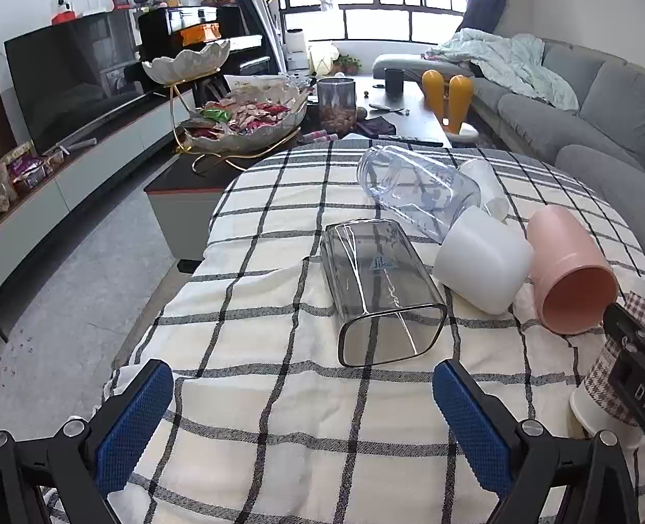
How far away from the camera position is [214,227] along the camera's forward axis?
1.074 ft

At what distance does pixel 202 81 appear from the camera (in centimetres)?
198.9

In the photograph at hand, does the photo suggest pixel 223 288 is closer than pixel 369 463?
No

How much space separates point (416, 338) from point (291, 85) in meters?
0.715

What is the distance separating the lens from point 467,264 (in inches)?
8.12

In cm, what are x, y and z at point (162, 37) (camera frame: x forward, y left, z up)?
(163.2, 111.9, 165.1)

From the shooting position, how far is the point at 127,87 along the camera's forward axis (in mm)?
1638

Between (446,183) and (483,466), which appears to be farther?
(446,183)

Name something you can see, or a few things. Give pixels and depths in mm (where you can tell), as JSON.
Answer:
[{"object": "clear bottle", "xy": [414, 191]}, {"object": "white cup", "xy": [484, 266], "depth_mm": 199}, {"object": "pink cup", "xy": [568, 273]}, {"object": "clear square cup", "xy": [378, 294]}, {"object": "snack bowl stand", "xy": [235, 124], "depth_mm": 602}]

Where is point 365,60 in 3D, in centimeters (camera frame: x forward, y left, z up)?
(383.5, -65.7, 288.1)

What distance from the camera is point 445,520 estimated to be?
119mm

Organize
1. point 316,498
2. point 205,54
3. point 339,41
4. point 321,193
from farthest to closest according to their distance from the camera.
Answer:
point 339,41, point 205,54, point 321,193, point 316,498

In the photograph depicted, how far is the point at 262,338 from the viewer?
0.219 metres

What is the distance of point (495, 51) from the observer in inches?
68.99

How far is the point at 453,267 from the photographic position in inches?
8.43

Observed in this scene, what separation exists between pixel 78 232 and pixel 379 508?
5.680ft

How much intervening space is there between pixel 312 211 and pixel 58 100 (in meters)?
1.812

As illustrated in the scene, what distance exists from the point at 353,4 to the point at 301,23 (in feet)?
2.627
